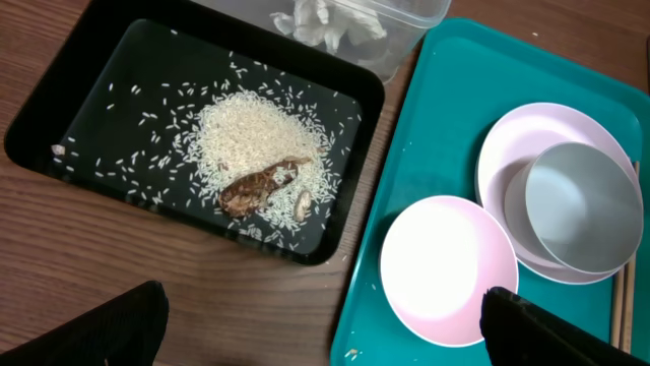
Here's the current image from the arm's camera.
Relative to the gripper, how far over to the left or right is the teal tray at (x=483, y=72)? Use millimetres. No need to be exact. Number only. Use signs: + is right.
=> 179
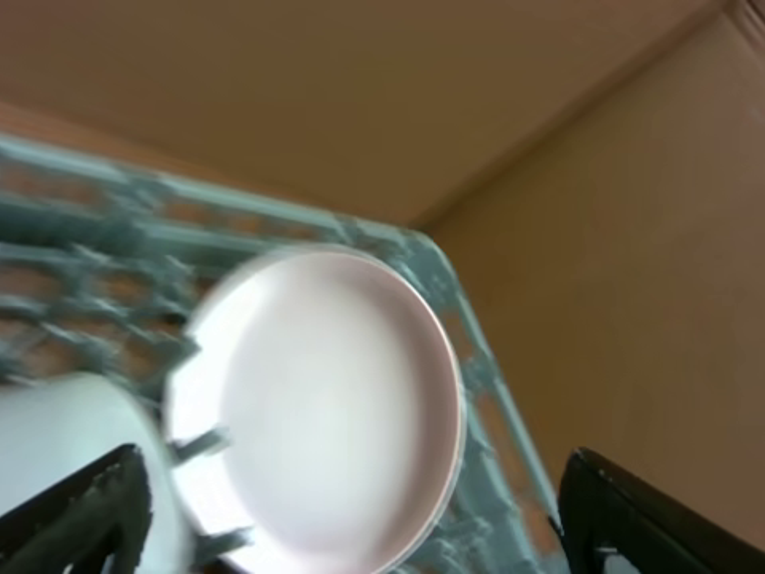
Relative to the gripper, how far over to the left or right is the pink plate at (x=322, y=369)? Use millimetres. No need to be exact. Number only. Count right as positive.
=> -19
